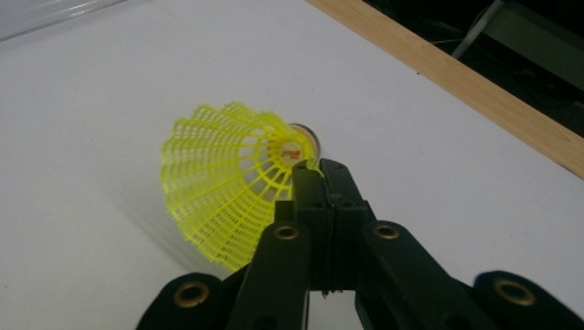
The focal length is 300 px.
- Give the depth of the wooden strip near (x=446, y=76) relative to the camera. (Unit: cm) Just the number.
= 28.4
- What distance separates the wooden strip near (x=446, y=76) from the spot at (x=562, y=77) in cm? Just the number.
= 144.2
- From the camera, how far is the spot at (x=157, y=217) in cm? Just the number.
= 13.1
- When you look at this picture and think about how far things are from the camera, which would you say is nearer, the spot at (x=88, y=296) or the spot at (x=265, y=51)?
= spot at (x=88, y=296)
